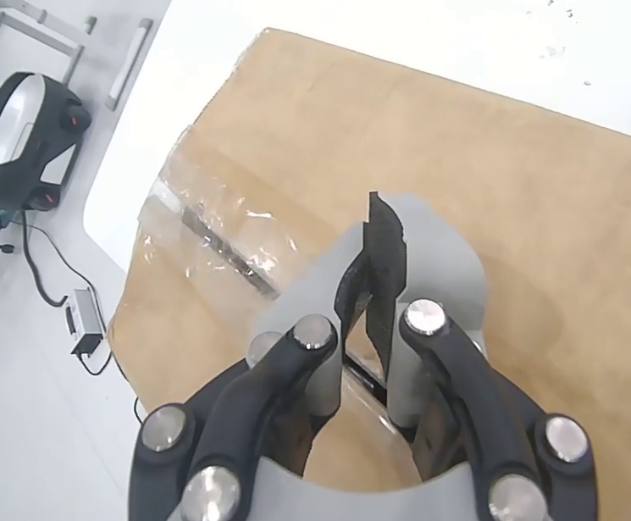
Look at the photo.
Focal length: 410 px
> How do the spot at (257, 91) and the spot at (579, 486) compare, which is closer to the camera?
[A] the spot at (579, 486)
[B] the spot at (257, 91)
A
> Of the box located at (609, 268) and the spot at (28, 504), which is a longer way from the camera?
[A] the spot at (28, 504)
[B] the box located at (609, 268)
A
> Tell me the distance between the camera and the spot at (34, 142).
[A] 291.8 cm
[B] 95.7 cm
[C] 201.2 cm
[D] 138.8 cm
C
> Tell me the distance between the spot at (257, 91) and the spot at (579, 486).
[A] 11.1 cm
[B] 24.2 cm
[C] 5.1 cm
B
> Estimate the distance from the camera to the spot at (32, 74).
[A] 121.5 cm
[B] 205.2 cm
B
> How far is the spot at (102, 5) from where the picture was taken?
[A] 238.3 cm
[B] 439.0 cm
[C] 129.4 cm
A
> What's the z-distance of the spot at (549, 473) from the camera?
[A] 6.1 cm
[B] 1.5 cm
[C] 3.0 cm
A
